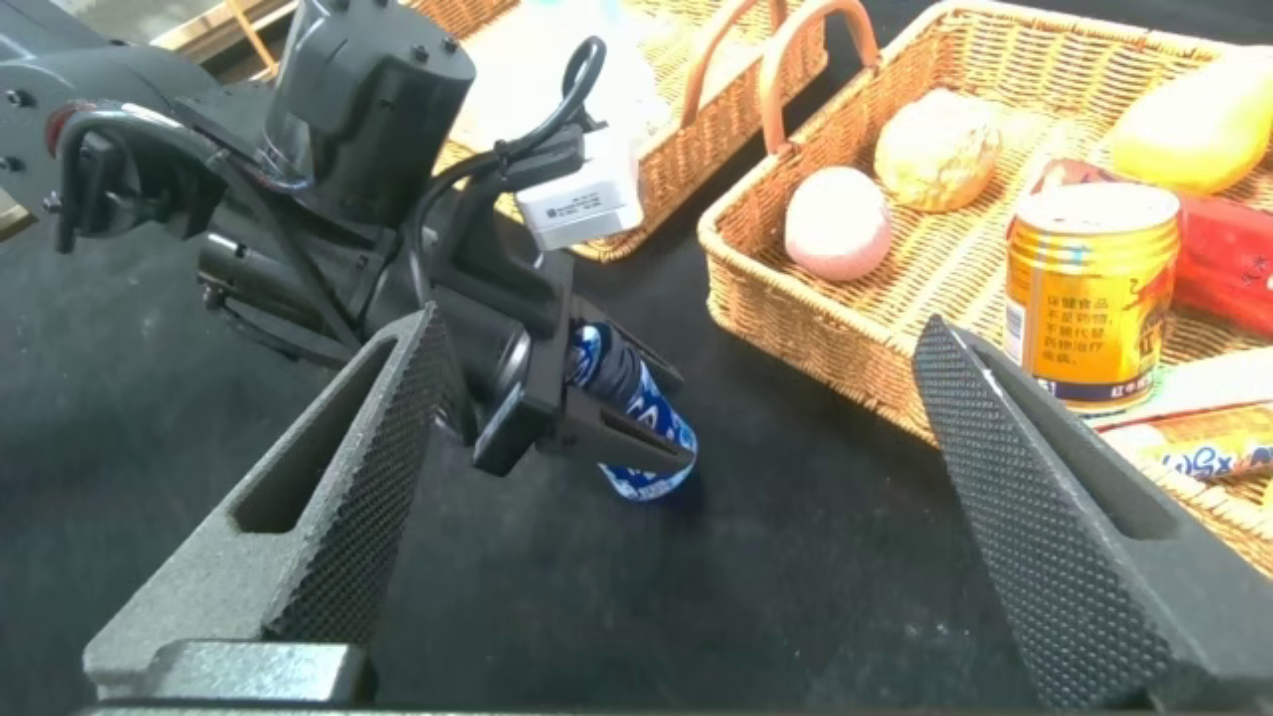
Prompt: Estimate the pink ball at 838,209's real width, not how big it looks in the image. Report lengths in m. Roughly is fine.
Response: 0.06 m

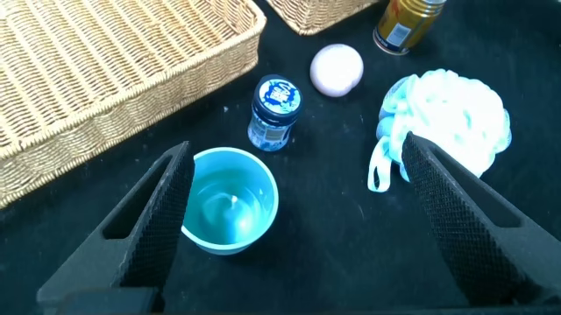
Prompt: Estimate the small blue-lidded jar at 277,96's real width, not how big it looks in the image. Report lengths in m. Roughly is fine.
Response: 0.04 m

